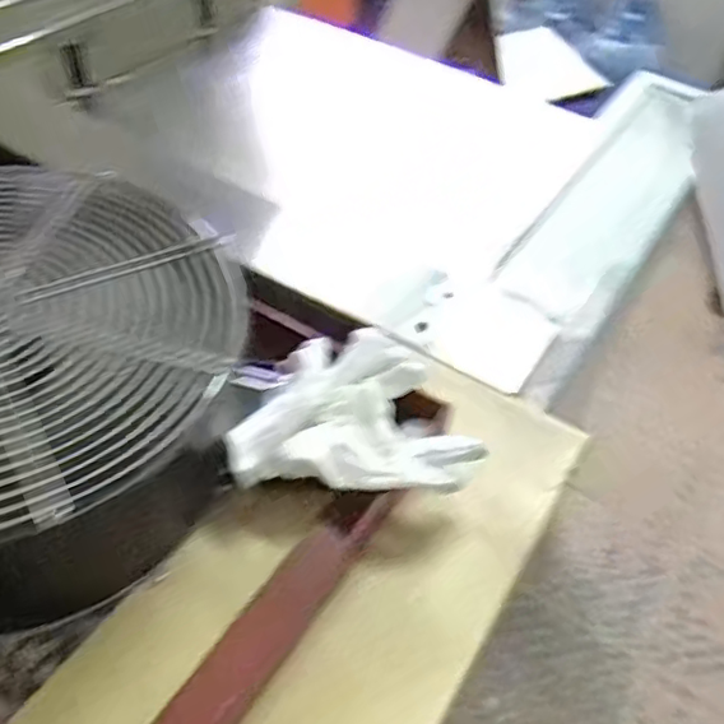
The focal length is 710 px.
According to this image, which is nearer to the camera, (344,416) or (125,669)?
(125,669)

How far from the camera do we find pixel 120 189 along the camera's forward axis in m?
0.54

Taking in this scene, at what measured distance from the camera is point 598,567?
60.58 inches

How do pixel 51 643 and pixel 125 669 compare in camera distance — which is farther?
pixel 51 643

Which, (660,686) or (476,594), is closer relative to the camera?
(476,594)

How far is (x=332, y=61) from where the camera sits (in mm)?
1339

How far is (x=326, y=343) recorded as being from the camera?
0.55 meters

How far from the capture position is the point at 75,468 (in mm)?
366

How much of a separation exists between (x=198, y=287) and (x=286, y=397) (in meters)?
0.10

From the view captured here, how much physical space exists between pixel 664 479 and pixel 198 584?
153.8cm

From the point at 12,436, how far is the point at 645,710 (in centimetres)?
137.9

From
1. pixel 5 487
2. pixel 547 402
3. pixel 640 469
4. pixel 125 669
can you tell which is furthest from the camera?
pixel 640 469

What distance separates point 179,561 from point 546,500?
0.26 metres

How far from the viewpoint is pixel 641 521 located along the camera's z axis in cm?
176.0

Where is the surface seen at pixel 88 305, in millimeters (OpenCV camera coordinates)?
(-174, -36, 454)

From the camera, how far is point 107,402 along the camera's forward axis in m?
0.40

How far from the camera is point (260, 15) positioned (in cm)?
133.7

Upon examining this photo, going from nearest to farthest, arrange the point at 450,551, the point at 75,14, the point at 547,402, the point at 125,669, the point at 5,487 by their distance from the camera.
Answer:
the point at 5,487 < the point at 125,669 < the point at 450,551 < the point at 547,402 < the point at 75,14

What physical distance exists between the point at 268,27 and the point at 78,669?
1237mm

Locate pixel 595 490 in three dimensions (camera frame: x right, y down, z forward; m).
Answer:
(0.595, 0.326, 1.814)

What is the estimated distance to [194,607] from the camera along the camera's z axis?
17.28 inches

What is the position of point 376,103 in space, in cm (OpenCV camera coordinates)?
(2.8, -48.8, 134.8)

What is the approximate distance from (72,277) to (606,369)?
1.53m
